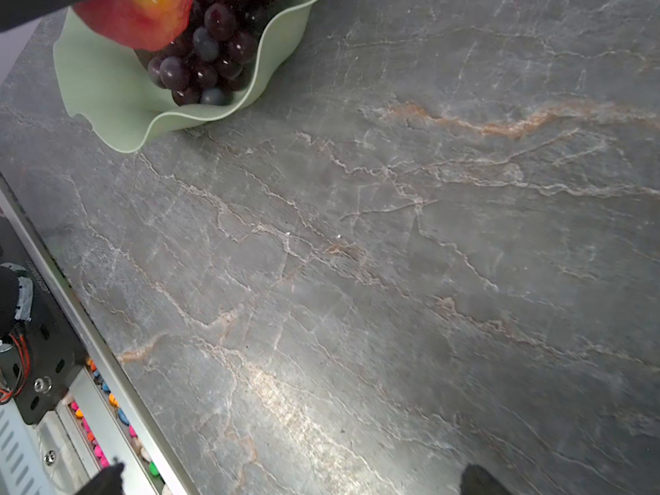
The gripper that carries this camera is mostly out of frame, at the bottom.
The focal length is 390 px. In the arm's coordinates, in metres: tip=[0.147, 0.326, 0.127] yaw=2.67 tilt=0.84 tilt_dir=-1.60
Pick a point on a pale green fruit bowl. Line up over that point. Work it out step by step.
Pale green fruit bowl: at (107, 90)
Going straight down, the gripper lands at: (385, 431)
Error right in the picture ≈ -0.180 m
Error up in the picture ≈ 0.221 m
Picture right, in the arm's axes = (cos(yaw), sin(yaw)) = (cos(2.67), sin(2.67)) = (-0.891, 0.454)
Picture up, in the arm's axes = (-sin(yaw), cos(yaw)) = (-0.454, -0.891)
Move = error right × picture right + error up × picture up = -0.180 × (-0.891, 0.454) + 0.221 × (-0.454, -0.891) = (0.060, -0.279) m
Goal = tip + move = (0.147, 0.326) + (0.060, -0.279) = (0.207, 0.047) m
Length of the move = √(0.060² + (-0.279)²) = 0.285 m
Lined up to begin with (within 0.02 m)? 0.285 ≥ 0.02, so no
